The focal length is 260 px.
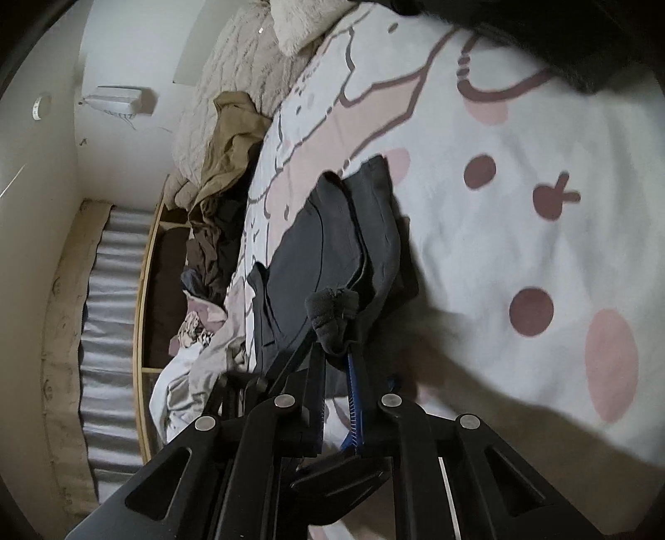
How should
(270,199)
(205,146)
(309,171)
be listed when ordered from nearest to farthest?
(309,171)
(270,199)
(205,146)

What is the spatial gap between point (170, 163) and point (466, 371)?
153.1 cm

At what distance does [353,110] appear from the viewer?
0.798ft

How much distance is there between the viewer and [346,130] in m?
0.255

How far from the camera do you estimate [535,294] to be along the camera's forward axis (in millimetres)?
90

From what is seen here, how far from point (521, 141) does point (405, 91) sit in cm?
13.2

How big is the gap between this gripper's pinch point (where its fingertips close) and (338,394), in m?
0.089

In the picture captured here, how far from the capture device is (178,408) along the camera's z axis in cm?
54.2

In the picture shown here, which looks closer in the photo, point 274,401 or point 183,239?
point 274,401

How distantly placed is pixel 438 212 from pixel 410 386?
110 millimetres

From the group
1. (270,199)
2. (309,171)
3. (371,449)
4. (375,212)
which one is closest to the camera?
(371,449)

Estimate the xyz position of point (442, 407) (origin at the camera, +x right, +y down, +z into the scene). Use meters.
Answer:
(0.061, 0.068, 0.123)

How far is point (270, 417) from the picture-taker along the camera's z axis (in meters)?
0.066

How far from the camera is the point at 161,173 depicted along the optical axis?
3.643 feet

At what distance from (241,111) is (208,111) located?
0.182 metres

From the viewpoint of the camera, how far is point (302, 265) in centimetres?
28.5

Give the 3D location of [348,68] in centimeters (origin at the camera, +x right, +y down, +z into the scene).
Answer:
(2.0, -30.1, 26.1)

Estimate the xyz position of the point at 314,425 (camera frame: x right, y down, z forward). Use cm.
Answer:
(-0.6, 4.3, 7.0)

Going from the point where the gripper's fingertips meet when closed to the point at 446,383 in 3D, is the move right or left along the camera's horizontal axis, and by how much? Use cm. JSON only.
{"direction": "right", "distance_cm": 6.0}

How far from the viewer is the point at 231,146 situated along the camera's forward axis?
24.07 inches

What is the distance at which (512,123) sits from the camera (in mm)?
97

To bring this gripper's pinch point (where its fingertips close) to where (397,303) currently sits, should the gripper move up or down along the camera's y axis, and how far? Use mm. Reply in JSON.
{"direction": "up", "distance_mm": 24}

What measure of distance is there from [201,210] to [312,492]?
2.211 feet

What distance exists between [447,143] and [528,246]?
0.090m

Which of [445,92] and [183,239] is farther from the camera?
[183,239]

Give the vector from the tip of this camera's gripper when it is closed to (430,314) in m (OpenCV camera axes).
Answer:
(0.055, -0.019, 0.014)

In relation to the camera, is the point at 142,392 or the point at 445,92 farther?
the point at 142,392
